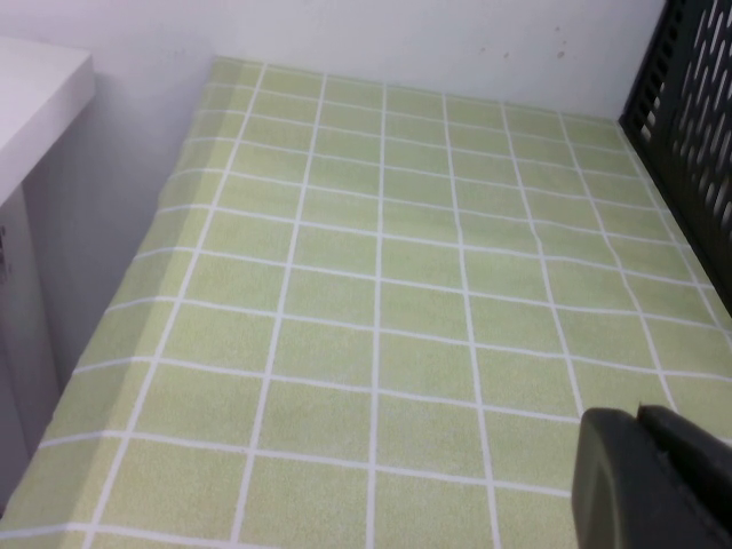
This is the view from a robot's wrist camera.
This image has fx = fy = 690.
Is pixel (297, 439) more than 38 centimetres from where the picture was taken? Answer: No.
